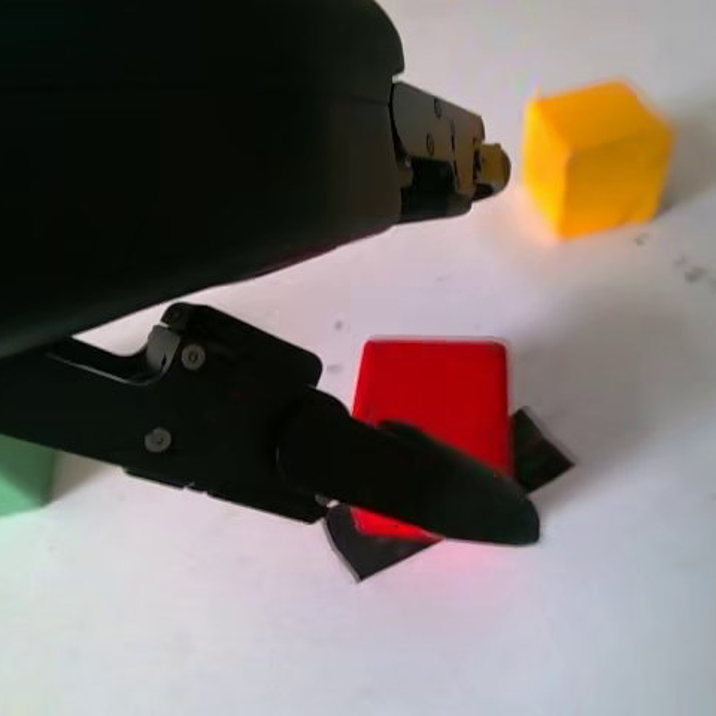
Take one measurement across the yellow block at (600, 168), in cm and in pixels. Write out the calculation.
Physical size ≈ 5.6 cm
Opposite edges: (584, 89), (612, 227)
Apparent size = √((612 - 584)² + (227 - 89)²) = 141 px
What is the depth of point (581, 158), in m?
0.21
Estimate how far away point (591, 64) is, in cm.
31.1
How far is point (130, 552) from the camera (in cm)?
20.1
